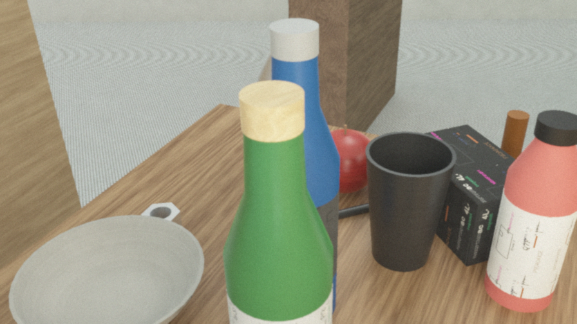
(1) which of the cylinder seen at (514, 132) and the bottle seen at (536, 216) does the camera see from farther away
Solution: the cylinder
(2) Could you estimate how far the bowl seen at (109, 274) is from the camera?
Solution: 49.1 cm
(3) Depth-wise, which is further back, the spot at (300, 278) or the spot at (55, 269)?
Solution: the spot at (55, 269)
(4) What's farther from the viewpoint: the spot at (280, 165) or the spot at (110, 317)?
Solution: the spot at (110, 317)
(5) distance camera the spot at (71, 204)
Solution: 105.4 cm
(6) Need depth of the spot at (393, 143) from the camera.
Solution: 48.8 cm
(7) distance the spot at (110, 317) and the bottle seen at (536, 216)
Solution: 33.0 cm
(8) Quick one: depth of the spot at (133, 206)?
Solution: 58.3 cm
